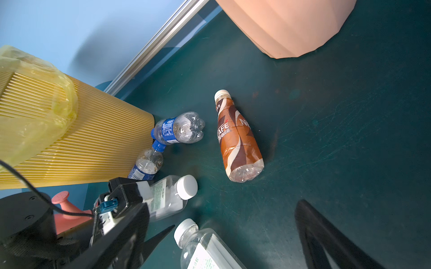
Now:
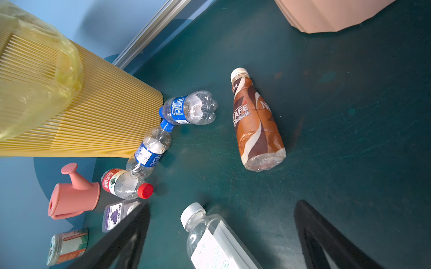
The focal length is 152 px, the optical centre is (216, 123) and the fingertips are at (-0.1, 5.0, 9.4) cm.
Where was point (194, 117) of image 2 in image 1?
[183, 137]
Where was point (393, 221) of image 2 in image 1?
[355, 215]
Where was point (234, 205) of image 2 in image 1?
[224, 217]
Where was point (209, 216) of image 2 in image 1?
[202, 230]
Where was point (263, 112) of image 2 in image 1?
[242, 128]
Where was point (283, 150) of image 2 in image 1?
[261, 160]
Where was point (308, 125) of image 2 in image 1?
[282, 137]
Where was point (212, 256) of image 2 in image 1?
[204, 268]
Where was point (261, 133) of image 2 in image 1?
[240, 147]
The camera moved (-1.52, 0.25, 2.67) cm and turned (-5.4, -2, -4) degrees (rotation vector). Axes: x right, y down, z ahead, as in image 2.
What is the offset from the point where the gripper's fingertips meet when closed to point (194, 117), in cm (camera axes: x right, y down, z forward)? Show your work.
Same point in image 1: (183, 137)
Lens distortion: small
Corrected for the turn = (183, 137) rotated by (5.4, 2, 4) degrees = (188, 120)
Disparity in x = 188 − 194 = -6 px, too small to triangulate
Depth by eye ≈ 28.5 cm
Right of the camera = (x − centre x) × depth ÷ focal length = (194 − 216) × 28.5 ÷ 152 = -4.1 cm
Down from the camera = (y − centre y) × depth ÷ focal length = (117 − 123) × 28.5 ÷ 152 = -1.1 cm
Offset = (right, down, depth) − fingertips = (-4.1, -1.1, 28.5) − (-0.1, 5.0, 9.4) = (-4.0, -6.1, 19.1) cm
Between the fingers? no
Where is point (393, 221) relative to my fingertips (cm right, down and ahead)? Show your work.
Same point in image 1: (355, 215)
Lens distortion: small
Corrected for the turn = (355, 215) rotated by (5.4, 2, 4) degrees = (351, 208)
Disparity in x = 351 − 393 = -42 px
Pixels from centre = 351 − 216 = 135 px
Depth = (focal length × move right − pixels from centre × move ahead) ÷ disparity = (152 × (-1.52) − 135 × 2.67) ÷ (-42) = (-231.04 − 360.45) ÷ (-42) = -591.49 ÷ (-42) = 14.1 cm
Right of the camera ≈ 16.4 cm
Down from the camera ≈ 8.6 cm
Offset = (right, down, depth) − fingertips = (16.4, 8.6, 14.1) − (-0.1, 5.0, 9.4) = (16.5, 3.6, 4.7) cm
Between the fingers? no
